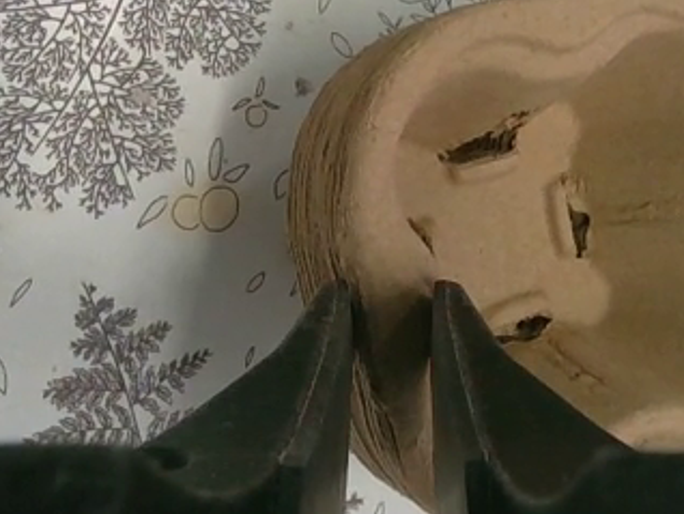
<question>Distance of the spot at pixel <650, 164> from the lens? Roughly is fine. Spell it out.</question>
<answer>seven inches</answer>
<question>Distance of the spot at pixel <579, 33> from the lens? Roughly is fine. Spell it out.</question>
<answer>six inches</answer>
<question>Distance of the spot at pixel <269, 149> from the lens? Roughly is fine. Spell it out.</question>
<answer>eight inches</answer>
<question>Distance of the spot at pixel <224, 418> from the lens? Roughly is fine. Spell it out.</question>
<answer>three inches</answer>
